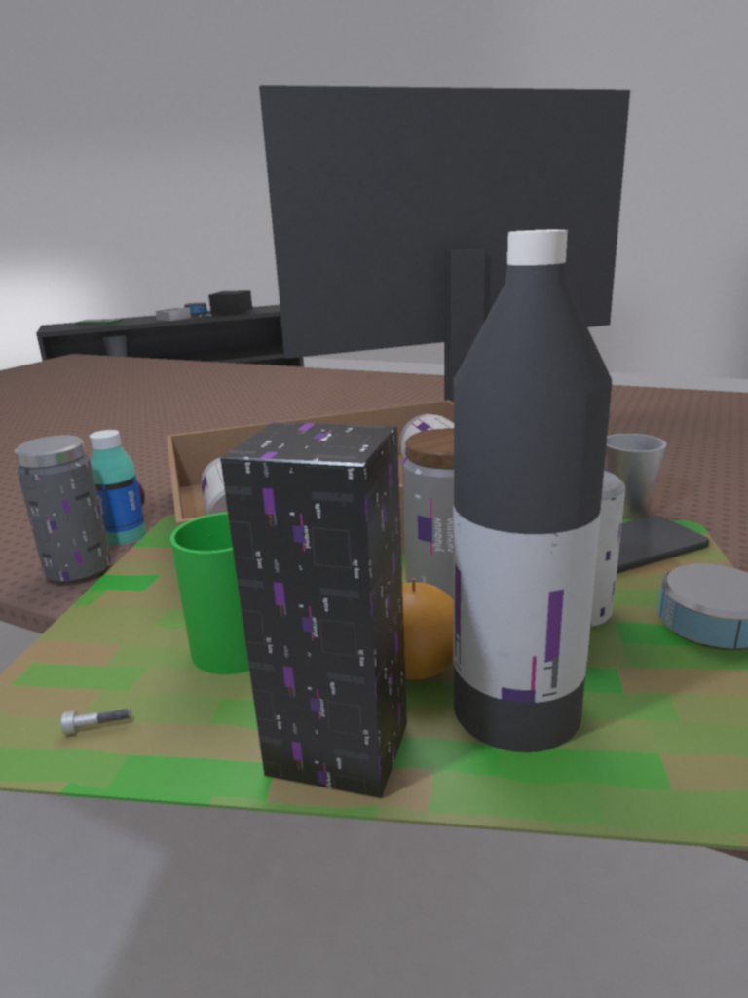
What depth does the camera see the bottle seen at (527,505) at? In m, please.
=> 0.366 meters
If you stretched a string from the box seen at (321,598) straight to the cup seen at (635,469), how long would it be? In m, please.
=> 0.483 meters
depth check: the box seen at (321,598) vs the cup seen at (635,469), which is farther
=> the cup
Which is at less depth: point (375,677) or point (424,241)?
=> point (375,677)
Could you estimate how far point (403,942) is from the camera? In m, please.
=> 1.073 meters
Checking: how far is point (78,808) from my camera right now? In m, please.
=> 1.356 meters
What's the front-to-back distance from point (561,726) to point (742,561), relative to the camera? In m, please.
=> 0.226 meters
Estimate how far from the lens point (392,650) is. In m, please.
=> 0.401 meters
